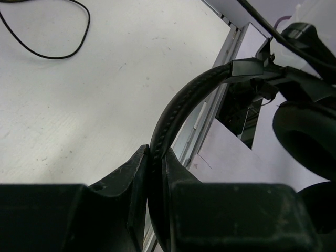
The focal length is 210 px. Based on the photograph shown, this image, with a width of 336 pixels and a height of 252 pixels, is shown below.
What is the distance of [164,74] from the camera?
414mm

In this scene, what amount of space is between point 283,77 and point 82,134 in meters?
0.26

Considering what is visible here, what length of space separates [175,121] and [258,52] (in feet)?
1.21

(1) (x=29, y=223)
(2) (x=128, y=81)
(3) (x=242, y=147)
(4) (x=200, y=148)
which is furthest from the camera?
(3) (x=242, y=147)

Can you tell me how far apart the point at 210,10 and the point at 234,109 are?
0.30 meters

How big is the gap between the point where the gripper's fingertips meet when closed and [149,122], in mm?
217

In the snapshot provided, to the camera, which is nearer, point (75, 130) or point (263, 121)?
point (75, 130)

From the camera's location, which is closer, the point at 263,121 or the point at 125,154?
the point at 125,154

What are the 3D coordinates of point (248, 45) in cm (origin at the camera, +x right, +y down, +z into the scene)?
(24.2, -23.8, 59.0)

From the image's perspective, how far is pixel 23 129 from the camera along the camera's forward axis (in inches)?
10.62

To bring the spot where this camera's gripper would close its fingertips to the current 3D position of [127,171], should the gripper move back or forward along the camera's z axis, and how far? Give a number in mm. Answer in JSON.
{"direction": "back", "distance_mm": 52}

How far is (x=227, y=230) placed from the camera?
30mm

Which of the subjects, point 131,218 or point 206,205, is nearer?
point 206,205

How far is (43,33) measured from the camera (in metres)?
0.32

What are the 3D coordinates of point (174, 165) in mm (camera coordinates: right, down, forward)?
(5, 19, 107)

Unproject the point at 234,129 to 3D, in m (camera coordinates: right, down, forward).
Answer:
(0.155, 0.004, 0.454)

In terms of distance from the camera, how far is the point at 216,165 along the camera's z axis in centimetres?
40.0

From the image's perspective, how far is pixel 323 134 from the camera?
133 mm

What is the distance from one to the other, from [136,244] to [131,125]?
0.27m

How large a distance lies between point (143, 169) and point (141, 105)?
0.867 feet

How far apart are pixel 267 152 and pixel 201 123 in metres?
0.20

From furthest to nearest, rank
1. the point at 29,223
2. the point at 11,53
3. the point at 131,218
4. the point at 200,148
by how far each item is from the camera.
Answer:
1. the point at 200,148
2. the point at 11,53
3. the point at 131,218
4. the point at 29,223

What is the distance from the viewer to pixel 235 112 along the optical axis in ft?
1.54

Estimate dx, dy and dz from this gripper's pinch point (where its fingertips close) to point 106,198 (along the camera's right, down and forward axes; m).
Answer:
(-0.007, -0.001, -0.105)

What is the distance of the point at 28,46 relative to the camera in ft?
1.01

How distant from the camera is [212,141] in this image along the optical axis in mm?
415

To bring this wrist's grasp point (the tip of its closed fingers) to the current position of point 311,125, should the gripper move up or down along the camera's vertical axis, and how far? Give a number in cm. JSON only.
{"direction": "up", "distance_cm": 1.8}
